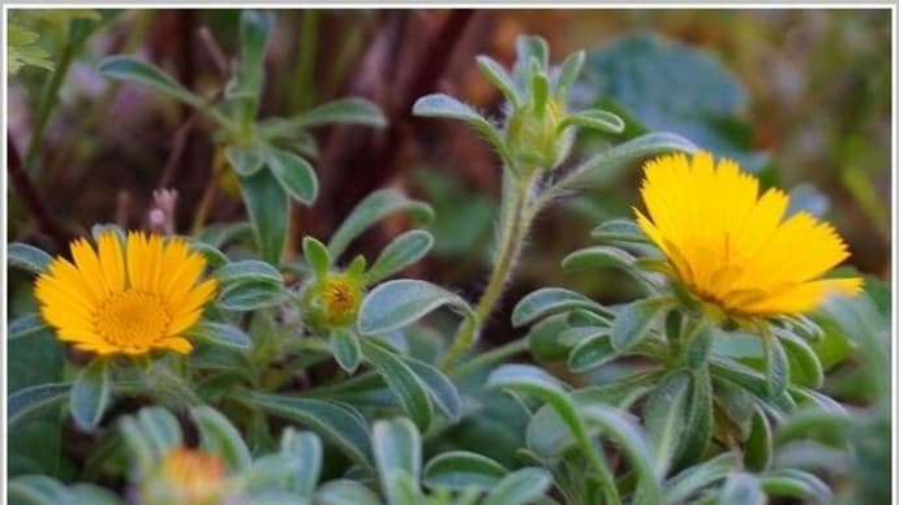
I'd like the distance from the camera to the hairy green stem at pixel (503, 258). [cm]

Looks like 42.3 cm.

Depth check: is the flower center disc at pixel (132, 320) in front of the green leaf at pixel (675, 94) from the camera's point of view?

yes

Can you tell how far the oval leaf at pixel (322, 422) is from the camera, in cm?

Its depth is about 41.3 cm.

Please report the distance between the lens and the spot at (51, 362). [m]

It's 0.449 m away.

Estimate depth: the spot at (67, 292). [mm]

I'd estimate 395 mm.

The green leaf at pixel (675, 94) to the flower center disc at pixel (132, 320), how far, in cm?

26.9 cm or so.

